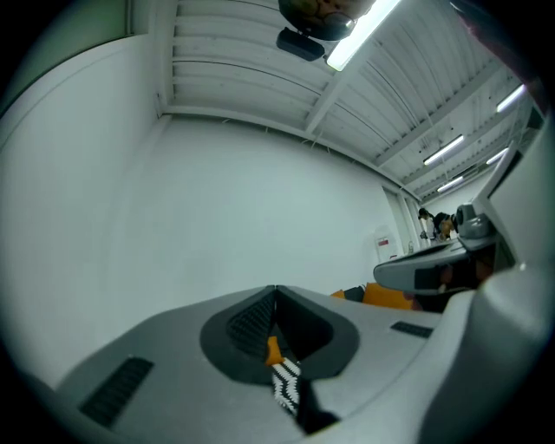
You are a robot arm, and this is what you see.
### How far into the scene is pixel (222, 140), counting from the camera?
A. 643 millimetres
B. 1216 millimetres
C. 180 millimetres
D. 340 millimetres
B. 1216 millimetres

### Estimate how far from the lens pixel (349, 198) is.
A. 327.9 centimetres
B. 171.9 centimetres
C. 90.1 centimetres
B. 171.9 centimetres

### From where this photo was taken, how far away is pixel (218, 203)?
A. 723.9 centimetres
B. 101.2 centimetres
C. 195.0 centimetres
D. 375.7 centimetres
B. 101.2 centimetres

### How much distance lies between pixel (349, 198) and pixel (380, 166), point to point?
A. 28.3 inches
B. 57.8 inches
B. 57.8 inches

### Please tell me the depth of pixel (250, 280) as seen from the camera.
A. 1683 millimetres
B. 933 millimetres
B. 933 millimetres

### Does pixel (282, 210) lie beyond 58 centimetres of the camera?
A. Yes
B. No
A. Yes

